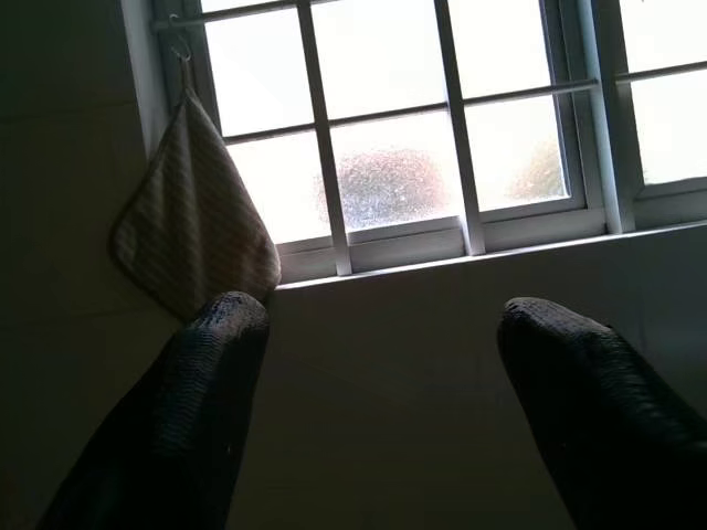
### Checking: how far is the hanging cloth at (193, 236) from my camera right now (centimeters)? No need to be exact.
52 centimetres

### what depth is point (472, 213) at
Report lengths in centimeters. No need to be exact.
58 centimetres

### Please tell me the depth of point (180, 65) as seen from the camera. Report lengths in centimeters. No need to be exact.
61 centimetres

